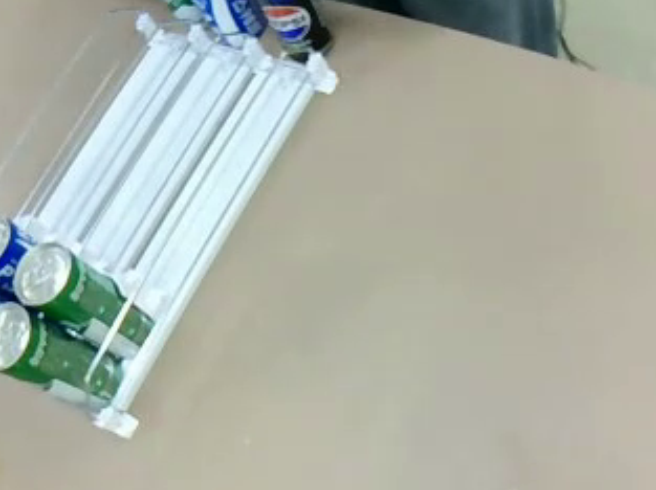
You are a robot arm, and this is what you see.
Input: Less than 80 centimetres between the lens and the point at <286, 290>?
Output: yes
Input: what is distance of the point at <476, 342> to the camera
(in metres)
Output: 0.564
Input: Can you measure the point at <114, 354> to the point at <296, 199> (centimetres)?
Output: 20.7
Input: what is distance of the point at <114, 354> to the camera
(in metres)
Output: 0.625
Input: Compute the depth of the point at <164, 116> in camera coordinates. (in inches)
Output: 29.5
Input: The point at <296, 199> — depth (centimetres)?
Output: 66.5
